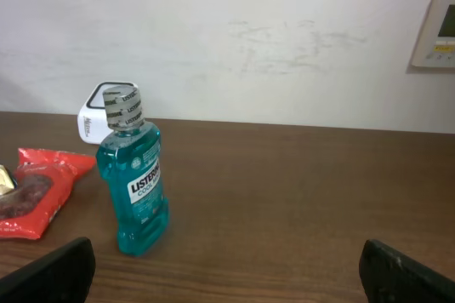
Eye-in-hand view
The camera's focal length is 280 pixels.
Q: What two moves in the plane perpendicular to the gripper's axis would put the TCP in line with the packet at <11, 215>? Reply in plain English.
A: Go 9.5 in to the left and 4.8 in down.
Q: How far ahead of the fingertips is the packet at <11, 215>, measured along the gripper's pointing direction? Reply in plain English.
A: About 6.9 in, forward only.
